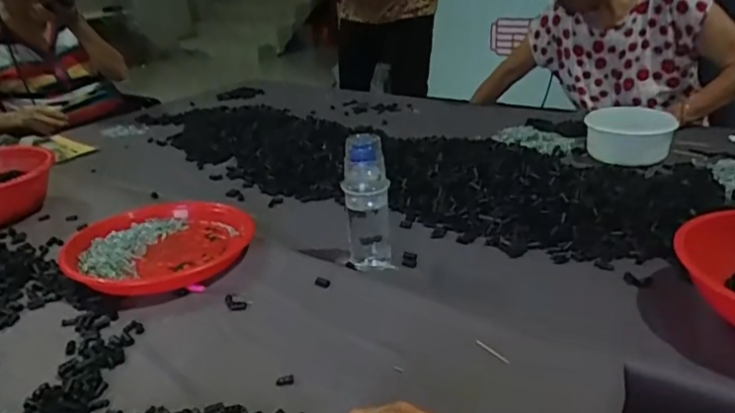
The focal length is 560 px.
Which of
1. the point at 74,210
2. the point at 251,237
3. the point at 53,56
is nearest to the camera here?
the point at 251,237

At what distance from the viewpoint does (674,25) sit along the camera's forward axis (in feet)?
3.69

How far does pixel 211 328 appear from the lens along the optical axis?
26.00 inches

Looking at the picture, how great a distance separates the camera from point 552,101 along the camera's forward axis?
65.02 inches

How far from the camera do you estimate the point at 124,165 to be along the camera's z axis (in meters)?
1.23

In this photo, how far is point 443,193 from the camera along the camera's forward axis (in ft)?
3.12

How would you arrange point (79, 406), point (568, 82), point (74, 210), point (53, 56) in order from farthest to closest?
point (53, 56) → point (568, 82) → point (74, 210) → point (79, 406)

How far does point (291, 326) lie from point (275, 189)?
1.468 ft

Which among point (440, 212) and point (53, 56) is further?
point (53, 56)

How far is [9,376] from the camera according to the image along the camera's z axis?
0.58 meters

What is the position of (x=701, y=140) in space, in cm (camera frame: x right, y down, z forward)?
(64.3, -12.6, 108.6)

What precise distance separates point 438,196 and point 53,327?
0.59 metres

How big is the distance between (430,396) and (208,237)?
0.44m

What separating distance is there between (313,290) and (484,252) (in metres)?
0.27

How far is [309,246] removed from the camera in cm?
89.5

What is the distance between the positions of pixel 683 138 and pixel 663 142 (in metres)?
0.06

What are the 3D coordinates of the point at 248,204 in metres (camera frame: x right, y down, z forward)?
(-0.218, -0.005, 1.032)

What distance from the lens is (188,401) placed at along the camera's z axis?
21.60 inches

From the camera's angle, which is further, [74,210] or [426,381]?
[74,210]

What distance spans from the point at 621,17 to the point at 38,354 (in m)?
1.12

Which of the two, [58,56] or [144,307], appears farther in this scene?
[58,56]

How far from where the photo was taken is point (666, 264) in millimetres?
733

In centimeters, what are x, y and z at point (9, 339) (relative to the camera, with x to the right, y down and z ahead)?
(-41.1, 15.3, 64.8)
